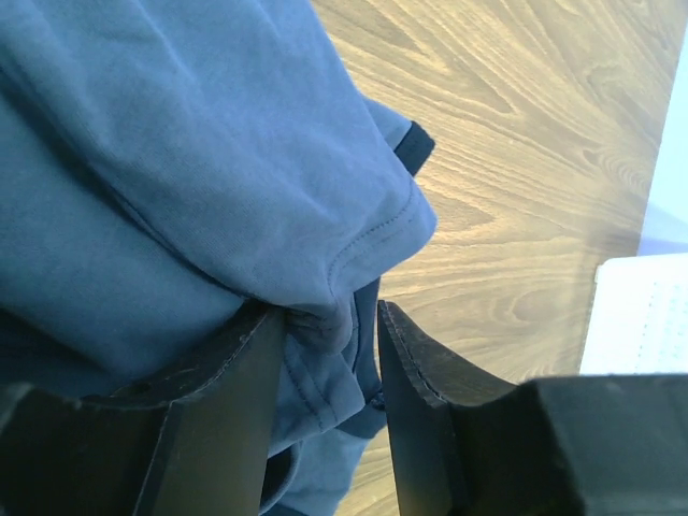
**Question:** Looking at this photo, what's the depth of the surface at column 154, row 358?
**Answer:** about 10.5 centimeters

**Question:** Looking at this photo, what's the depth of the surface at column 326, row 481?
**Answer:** about 19.7 centimeters

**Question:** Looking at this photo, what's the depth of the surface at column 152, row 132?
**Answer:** about 8.4 centimeters

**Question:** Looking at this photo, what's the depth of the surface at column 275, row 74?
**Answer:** about 11.5 centimeters

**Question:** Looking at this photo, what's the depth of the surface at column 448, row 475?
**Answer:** about 5.8 centimeters

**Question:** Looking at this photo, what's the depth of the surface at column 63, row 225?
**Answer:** about 8.2 centimeters

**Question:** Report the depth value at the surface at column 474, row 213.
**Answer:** about 26.9 centimeters

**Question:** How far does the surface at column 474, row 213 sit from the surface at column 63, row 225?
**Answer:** about 23.3 centimeters

